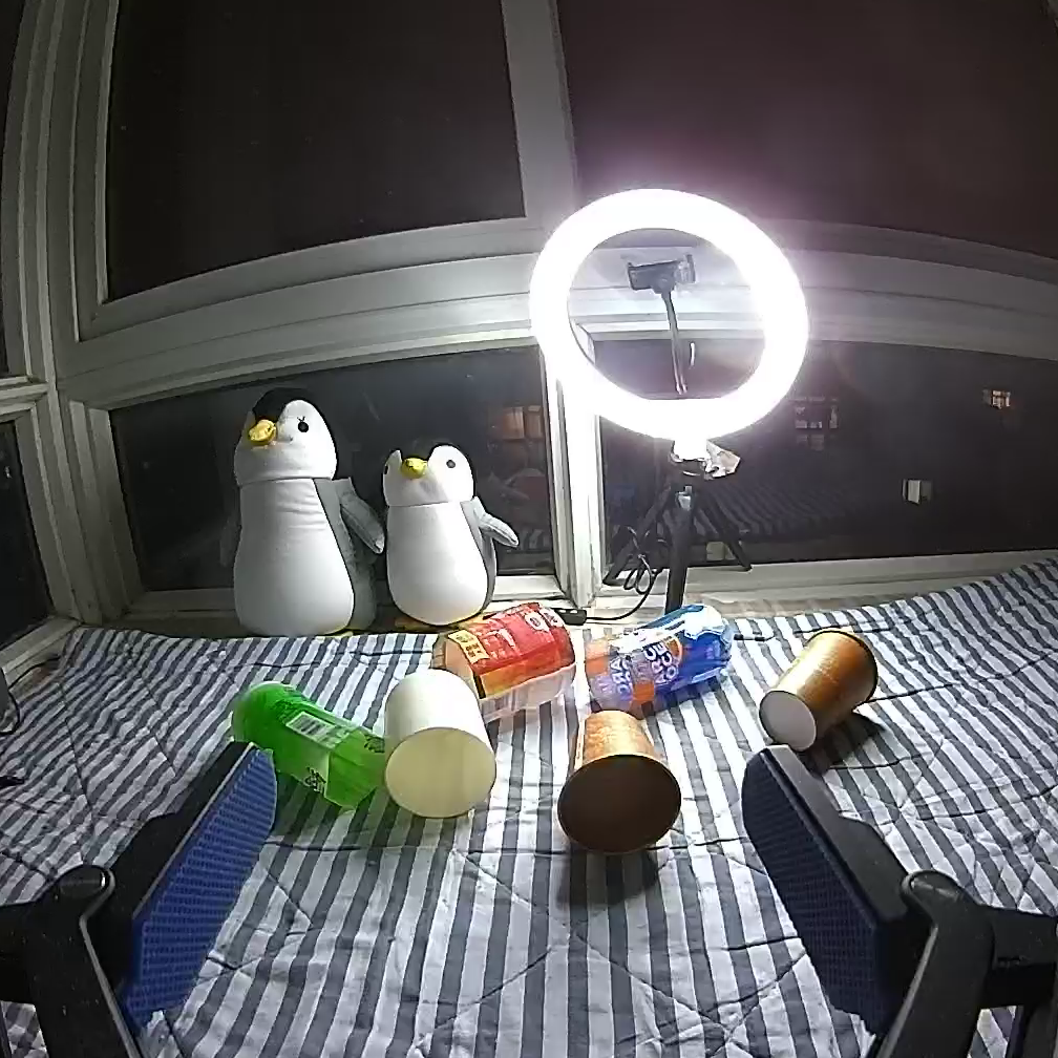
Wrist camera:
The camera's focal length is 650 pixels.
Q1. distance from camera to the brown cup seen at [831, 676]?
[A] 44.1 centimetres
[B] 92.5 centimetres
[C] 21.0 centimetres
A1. A

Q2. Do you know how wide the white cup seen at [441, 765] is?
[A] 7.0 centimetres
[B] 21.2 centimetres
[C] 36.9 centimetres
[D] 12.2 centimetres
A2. A

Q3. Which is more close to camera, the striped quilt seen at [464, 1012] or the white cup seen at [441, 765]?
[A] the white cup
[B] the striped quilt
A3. B

